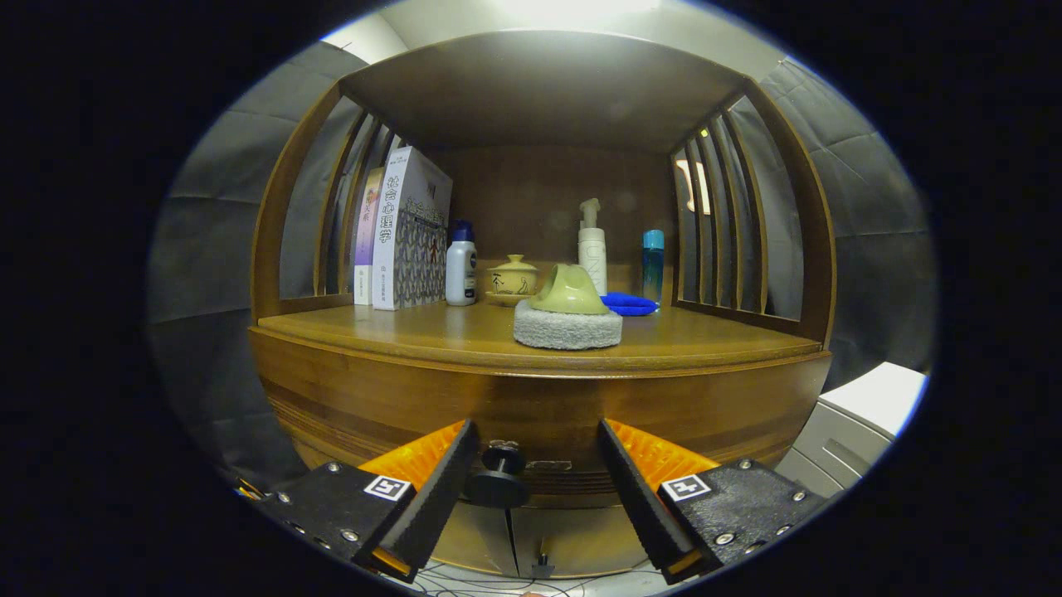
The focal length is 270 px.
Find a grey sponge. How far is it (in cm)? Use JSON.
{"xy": [543, 328], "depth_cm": 16.8}
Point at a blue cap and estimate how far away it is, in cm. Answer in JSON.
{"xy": [654, 235], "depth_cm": 37.7}
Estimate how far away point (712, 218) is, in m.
0.323
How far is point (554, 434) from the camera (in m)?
0.140
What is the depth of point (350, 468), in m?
0.064
